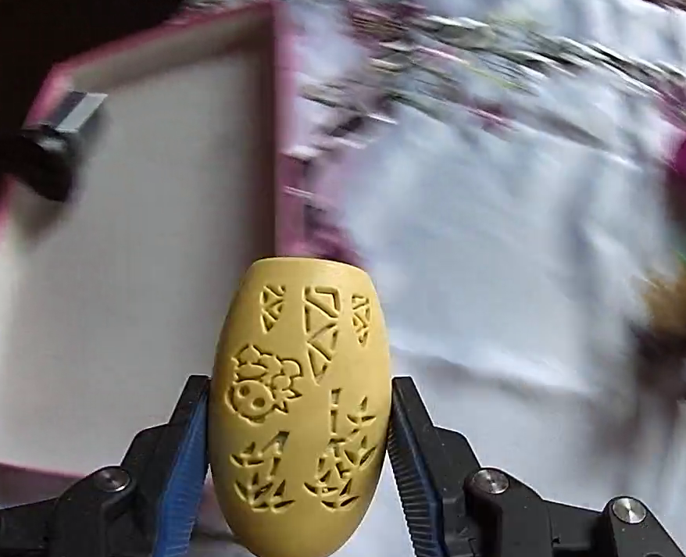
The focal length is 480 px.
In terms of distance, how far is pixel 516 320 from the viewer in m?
0.205

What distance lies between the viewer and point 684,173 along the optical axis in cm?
21.9

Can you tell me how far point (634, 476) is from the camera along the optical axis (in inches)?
6.54

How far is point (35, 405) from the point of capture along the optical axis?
20.8 cm

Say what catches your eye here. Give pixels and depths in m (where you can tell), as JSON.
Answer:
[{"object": "pink tray", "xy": [275, 138]}, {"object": "yellow egg", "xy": [298, 421], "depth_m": 0.098}]

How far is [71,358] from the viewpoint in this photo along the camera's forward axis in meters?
0.218

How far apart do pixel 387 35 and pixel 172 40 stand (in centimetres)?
15.5

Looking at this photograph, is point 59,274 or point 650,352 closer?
point 650,352

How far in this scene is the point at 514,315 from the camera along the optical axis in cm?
20.6

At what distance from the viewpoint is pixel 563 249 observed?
0.217 m

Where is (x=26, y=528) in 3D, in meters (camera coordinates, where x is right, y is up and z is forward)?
(-0.052, -0.043, 0.060)

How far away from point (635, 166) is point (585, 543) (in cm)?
23.7

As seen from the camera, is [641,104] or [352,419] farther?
[641,104]

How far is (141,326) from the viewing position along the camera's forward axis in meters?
0.221

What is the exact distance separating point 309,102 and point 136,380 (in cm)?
19.1

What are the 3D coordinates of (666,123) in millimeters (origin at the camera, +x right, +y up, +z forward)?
(210, 95, 244)

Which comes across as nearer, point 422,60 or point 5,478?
point 5,478

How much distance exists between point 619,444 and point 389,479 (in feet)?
0.333
